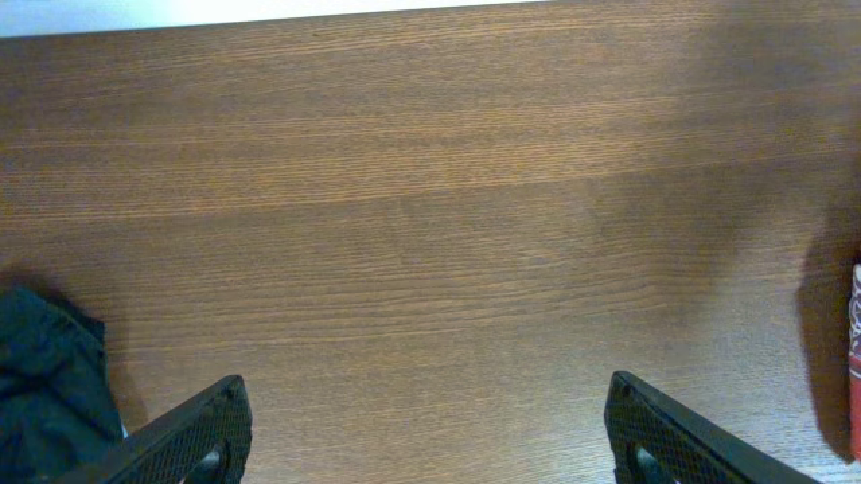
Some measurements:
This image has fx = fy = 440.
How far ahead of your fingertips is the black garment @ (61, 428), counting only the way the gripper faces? 12.9 cm
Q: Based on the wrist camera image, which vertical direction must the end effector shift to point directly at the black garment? down
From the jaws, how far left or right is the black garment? 24.2 cm to the left
